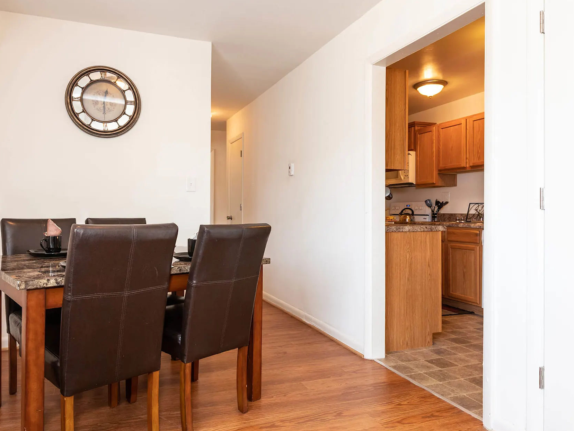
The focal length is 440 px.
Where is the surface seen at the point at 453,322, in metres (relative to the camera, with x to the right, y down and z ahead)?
(1.62, 1.05, 4.24)

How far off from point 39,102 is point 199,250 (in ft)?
7.77

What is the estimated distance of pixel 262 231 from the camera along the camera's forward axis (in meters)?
2.07

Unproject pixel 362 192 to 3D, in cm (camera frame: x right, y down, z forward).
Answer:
(55, -17, 315)

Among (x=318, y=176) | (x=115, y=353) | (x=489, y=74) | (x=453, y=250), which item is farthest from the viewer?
(x=453, y=250)

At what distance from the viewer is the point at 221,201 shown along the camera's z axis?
305 inches

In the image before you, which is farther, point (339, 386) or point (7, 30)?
point (7, 30)

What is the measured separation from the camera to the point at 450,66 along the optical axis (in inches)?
166

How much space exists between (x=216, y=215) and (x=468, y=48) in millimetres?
5151

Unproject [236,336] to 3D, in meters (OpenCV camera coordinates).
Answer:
(-0.24, 0.58, 2.13)

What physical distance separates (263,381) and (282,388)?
0.51 feet

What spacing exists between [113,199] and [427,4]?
2.69 m

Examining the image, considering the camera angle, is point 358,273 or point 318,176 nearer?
point 358,273

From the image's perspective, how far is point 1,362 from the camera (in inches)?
93.7

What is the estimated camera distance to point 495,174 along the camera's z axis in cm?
204

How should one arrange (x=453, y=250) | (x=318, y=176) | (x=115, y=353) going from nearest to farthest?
(x=115, y=353) → (x=318, y=176) → (x=453, y=250)

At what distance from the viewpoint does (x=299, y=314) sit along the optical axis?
433 cm

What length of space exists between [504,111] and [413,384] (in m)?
1.62

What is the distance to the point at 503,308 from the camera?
6.56ft

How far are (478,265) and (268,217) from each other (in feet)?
7.81

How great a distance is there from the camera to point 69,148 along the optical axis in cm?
348

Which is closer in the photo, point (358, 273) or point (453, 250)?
point (358, 273)

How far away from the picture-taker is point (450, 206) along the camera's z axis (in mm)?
5721
